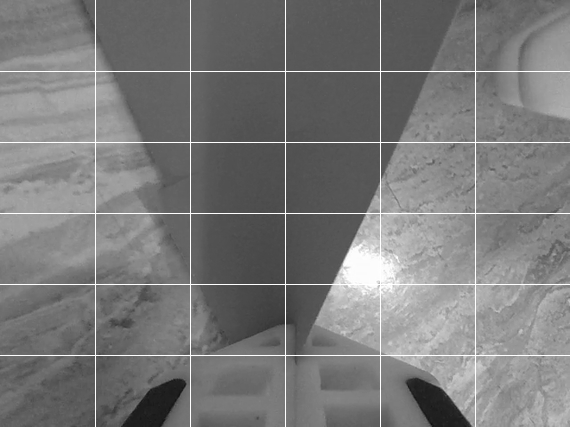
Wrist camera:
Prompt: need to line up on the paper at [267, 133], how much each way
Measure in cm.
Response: Left: 0.6 cm, up: 5.4 cm.

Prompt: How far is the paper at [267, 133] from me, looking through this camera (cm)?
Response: Roughly 8.1 cm.

